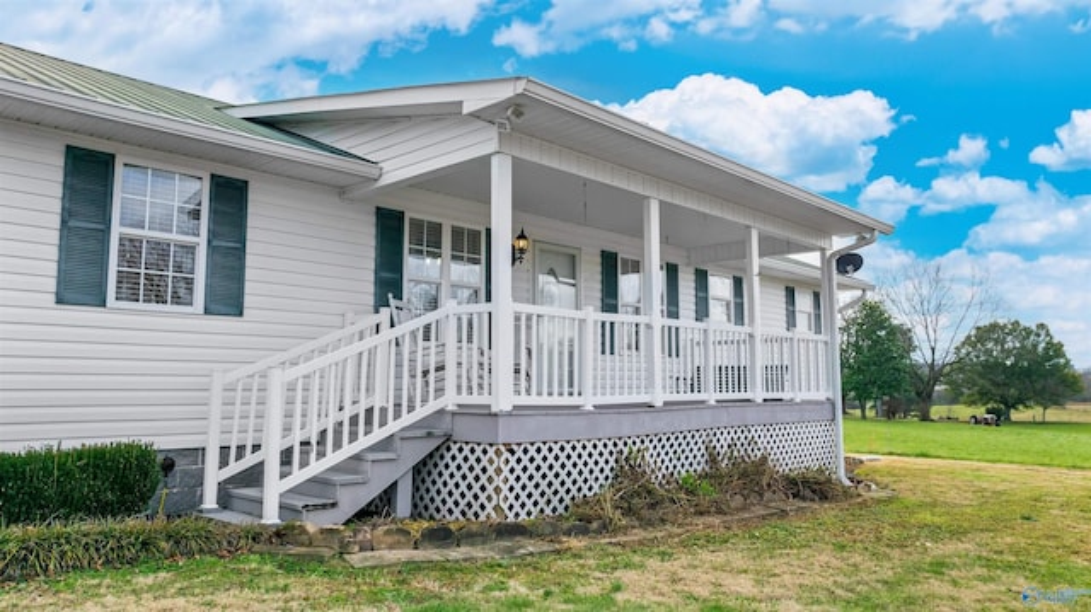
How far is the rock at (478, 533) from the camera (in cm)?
549.2
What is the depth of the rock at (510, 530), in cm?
566.4
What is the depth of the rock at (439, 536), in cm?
533.2
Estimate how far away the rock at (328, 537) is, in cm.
504.1
